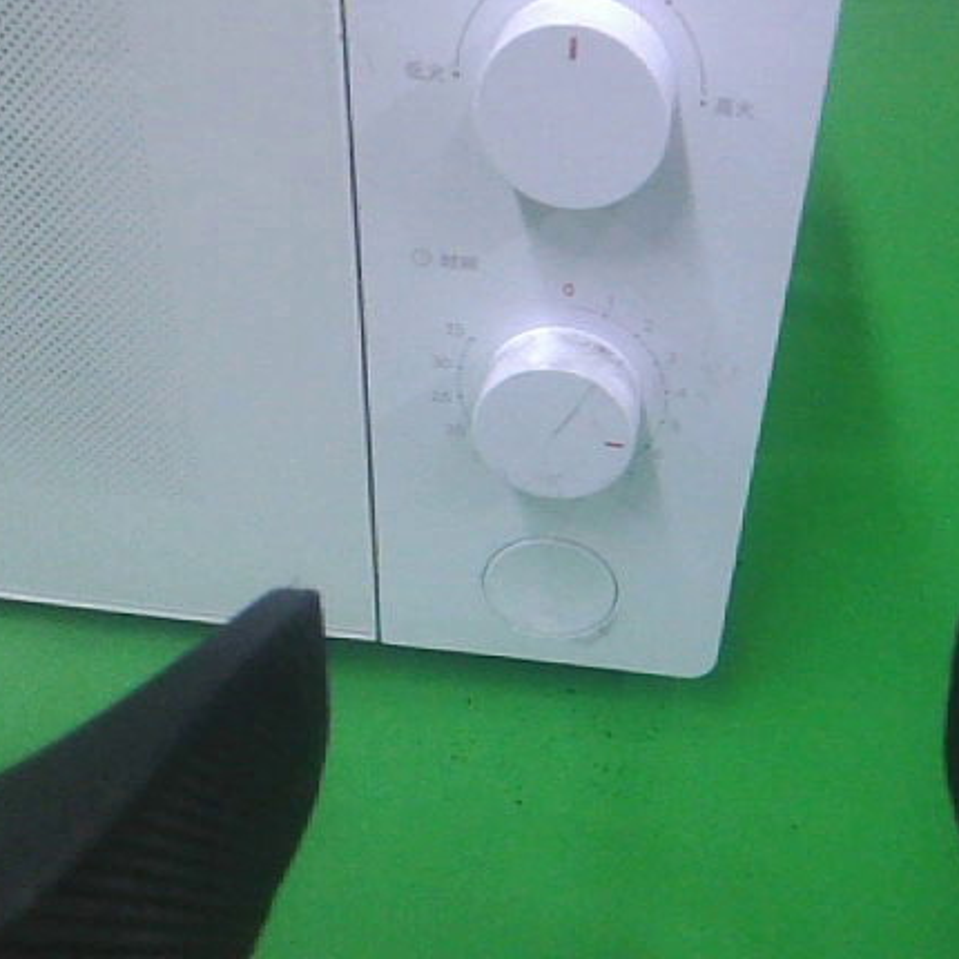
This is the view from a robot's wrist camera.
**Question:** Left/right offset of the round button with respect to the end effector? [inches] Just the number. Use signs: + is right.
**Answer:** -0.9

**Question:** Does the TCP fall short of the round button after 10in along its heading? Answer yes or no.
**Answer:** No

